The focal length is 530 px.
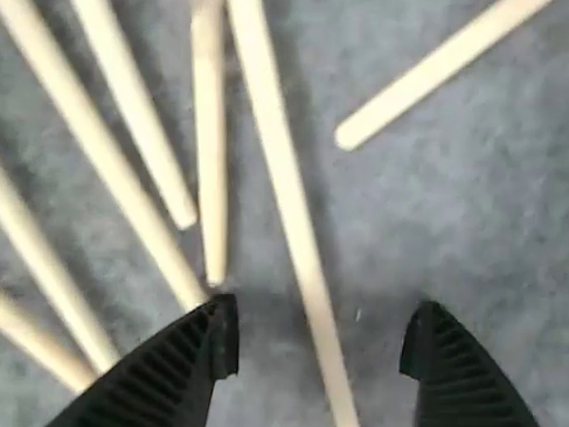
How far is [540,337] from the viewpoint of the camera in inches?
5.30

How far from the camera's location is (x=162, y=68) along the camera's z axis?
0.108 meters

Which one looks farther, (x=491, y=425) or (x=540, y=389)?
(x=540, y=389)

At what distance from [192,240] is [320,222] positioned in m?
0.031

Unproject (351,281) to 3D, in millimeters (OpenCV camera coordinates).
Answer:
(16, 17, 129)

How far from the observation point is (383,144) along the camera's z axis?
0.381 feet

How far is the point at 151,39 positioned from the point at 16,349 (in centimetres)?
8.6

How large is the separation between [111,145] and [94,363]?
58mm

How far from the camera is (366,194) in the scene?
120 mm

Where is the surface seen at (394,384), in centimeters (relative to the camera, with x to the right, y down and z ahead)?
(2.9, 4.5, 13.9)

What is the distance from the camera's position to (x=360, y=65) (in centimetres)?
10.8

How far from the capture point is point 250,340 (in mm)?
133

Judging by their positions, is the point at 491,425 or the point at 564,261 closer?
the point at 491,425

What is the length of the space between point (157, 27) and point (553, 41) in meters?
0.079

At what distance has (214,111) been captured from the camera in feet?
0.349

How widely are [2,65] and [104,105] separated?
21 mm

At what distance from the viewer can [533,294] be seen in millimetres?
130

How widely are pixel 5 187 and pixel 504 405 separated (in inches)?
4.30

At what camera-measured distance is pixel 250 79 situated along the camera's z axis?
0.335ft

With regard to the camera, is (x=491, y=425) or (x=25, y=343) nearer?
(x=491, y=425)

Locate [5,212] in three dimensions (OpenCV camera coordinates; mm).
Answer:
(-61, 0, 116)
